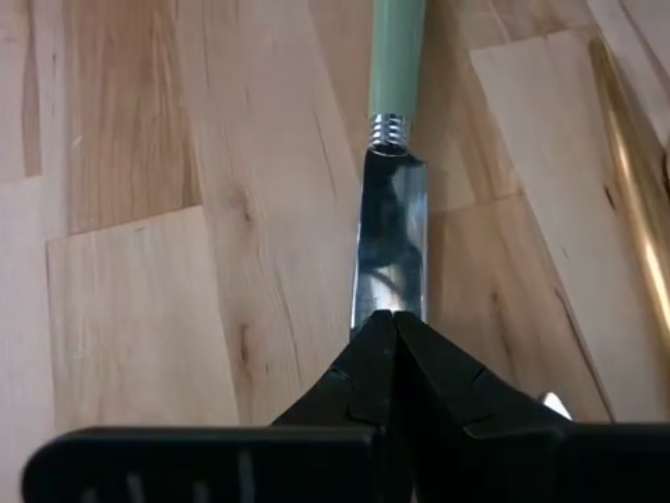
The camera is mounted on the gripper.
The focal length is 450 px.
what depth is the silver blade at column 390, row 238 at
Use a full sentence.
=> The z-distance from the camera to the silver blade at column 390, row 238 is 10.7 cm.
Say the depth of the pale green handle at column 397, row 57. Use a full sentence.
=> The scene depth at the pale green handle at column 397, row 57 is 11.6 cm.
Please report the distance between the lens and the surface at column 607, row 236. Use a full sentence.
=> From the viewpoint of this photo, the surface at column 607, row 236 is 10.8 cm away.
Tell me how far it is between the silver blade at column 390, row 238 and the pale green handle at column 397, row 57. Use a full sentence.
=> The distance from the silver blade at column 390, row 238 to the pale green handle at column 397, row 57 is 4.8 cm.
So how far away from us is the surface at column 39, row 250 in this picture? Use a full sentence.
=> The surface at column 39, row 250 has a depth from the camera of 11.2 cm.
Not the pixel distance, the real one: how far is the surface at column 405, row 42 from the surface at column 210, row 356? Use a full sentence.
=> The distance of the surface at column 405, row 42 from the surface at column 210, row 356 is about 9.2 cm.
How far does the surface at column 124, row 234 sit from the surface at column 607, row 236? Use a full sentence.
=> A string stretched from the surface at column 607, row 236 to the surface at column 124, row 234 would measure 11.9 cm.
